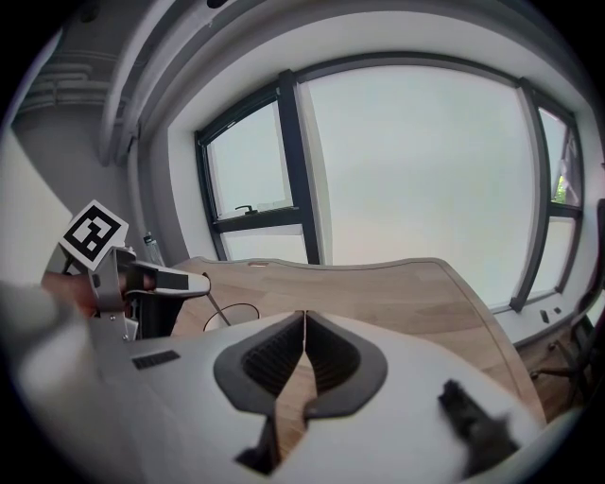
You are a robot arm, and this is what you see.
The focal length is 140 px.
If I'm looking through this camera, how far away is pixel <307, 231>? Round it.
80 cm
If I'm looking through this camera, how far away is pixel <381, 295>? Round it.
29 cm
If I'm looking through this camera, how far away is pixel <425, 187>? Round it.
59 cm
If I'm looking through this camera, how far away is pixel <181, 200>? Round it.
90 cm
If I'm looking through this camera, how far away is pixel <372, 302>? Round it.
28 cm
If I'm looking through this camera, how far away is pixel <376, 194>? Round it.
70 cm
